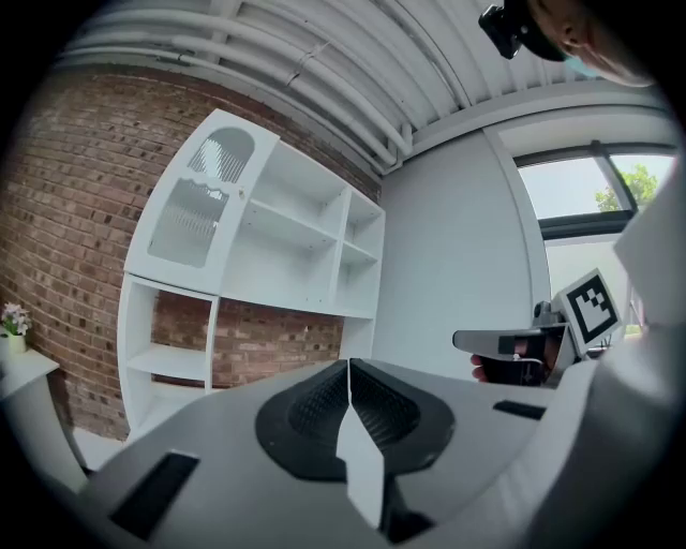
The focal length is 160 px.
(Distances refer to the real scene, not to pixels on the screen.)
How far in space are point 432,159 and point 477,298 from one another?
1174 mm

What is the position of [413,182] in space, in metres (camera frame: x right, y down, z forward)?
(0.585, -0.793, 1.206)

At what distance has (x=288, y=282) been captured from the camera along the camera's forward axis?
0.773 m

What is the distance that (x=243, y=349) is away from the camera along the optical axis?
66.9 centimetres

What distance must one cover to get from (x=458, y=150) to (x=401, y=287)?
118.3 cm

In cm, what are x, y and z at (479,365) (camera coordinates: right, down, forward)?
(18.5, 12.3, 16.6)

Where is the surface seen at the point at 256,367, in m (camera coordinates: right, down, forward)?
(-0.443, 0.463, 0.695)

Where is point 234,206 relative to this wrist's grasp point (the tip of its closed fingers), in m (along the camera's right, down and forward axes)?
(-0.348, -0.268, 0.311)

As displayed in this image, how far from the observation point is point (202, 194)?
1.179ft

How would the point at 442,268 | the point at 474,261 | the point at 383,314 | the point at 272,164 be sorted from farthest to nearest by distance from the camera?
the point at 383,314, the point at 442,268, the point at 474,261, the point at 272,164

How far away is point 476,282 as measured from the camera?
2.387ft

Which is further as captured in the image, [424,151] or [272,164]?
[424,151]

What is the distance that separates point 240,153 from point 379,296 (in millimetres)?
1156

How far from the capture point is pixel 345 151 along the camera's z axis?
1.214 meters

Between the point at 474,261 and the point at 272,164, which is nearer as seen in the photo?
the point at 272,164

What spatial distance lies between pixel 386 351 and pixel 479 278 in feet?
2.418

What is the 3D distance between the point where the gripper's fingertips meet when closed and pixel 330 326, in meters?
0.943

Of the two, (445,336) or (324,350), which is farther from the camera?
(324,350)

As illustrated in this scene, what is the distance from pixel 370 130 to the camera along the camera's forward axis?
1032 mm

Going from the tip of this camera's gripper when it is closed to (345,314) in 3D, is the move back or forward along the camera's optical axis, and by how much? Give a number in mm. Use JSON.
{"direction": "forward", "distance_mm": 573}

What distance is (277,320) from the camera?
31.20 inches

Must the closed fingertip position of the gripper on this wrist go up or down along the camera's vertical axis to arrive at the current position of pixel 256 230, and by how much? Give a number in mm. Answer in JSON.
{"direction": "up", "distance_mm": 262}

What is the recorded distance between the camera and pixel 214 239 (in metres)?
0.386

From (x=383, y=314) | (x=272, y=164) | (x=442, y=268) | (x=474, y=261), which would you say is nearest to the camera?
(x=272, y=164)

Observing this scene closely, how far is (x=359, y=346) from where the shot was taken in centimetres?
83.6

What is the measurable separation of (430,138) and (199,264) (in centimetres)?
168.5

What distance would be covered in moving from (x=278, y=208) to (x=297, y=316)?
1.924 feet
